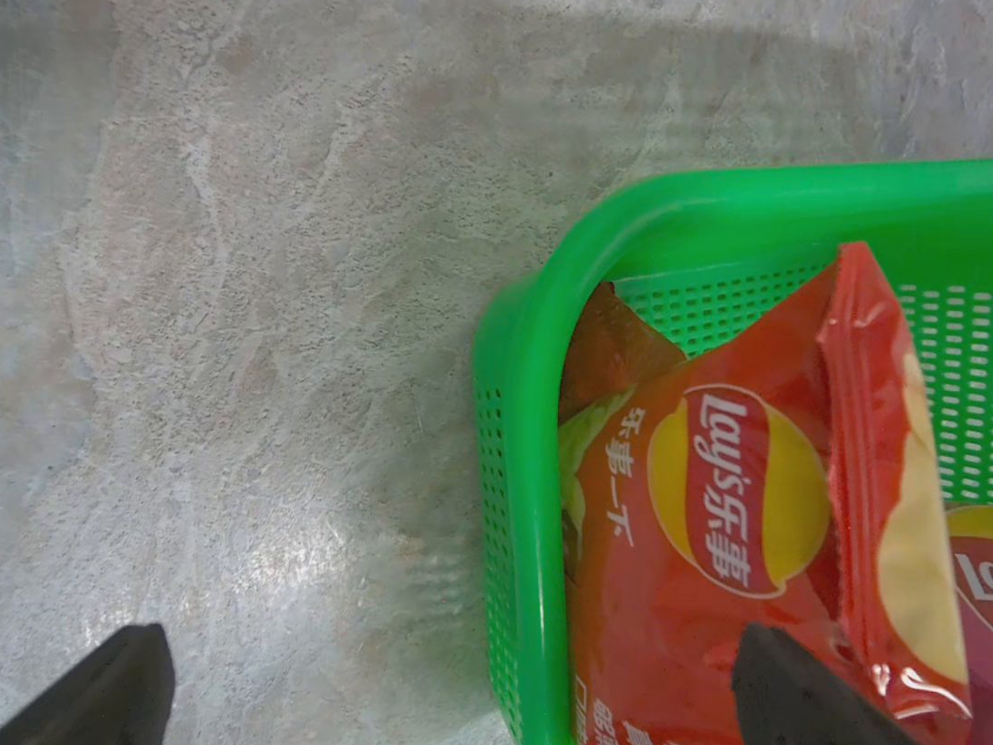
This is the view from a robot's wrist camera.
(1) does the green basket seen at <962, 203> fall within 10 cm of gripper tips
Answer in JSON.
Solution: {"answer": false}
